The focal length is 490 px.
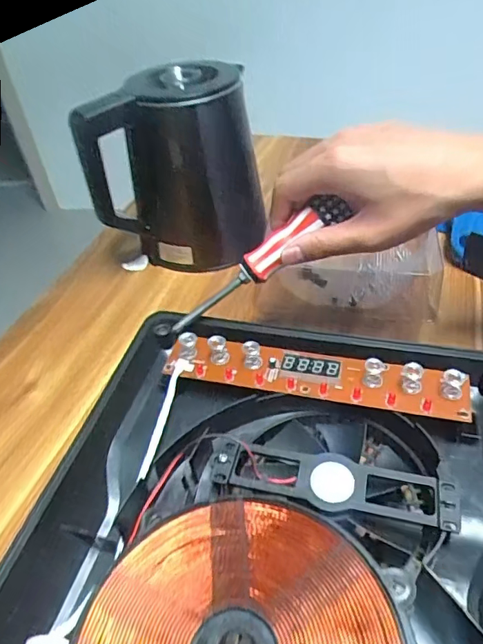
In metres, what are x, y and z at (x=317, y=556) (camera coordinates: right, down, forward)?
(0.039, 0.121, 0.254)

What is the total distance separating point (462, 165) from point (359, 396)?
0.525 feet

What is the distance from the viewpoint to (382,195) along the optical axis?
12.37 inches

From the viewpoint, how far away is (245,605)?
24.2 cm

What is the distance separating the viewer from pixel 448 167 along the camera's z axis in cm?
31.0

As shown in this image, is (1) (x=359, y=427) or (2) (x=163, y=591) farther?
(1) (x=359, y=427)

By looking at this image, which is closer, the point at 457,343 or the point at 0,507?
the point at 0,507

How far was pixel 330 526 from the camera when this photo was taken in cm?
26.5

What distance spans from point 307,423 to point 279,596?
0.131m

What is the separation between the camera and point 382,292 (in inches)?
18.73

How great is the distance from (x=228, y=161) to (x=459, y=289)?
10.86 inches

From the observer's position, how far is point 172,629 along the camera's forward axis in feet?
0.781

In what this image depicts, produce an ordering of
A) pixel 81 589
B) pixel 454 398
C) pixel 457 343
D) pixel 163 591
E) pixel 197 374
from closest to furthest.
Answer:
1. pixel 163 591
2. pixel 81 589
3. pixel 454 398
4. pixel 197 374
5. pixel 457 343

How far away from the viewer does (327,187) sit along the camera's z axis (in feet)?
1.080

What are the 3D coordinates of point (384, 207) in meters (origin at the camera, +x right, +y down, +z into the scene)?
(0.092, -0.073, 0.316)

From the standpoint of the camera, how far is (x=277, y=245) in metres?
0.364

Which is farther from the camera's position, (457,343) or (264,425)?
(457,343)

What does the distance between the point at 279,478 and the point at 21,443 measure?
216mm

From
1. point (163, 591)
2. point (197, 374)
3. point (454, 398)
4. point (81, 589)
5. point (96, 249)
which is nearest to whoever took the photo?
point (163, 591)

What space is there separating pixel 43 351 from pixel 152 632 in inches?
11.53

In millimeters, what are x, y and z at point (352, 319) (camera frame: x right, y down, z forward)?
(103, -2, 458)

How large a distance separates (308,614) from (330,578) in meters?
0.020

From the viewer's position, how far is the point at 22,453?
14.95 inches
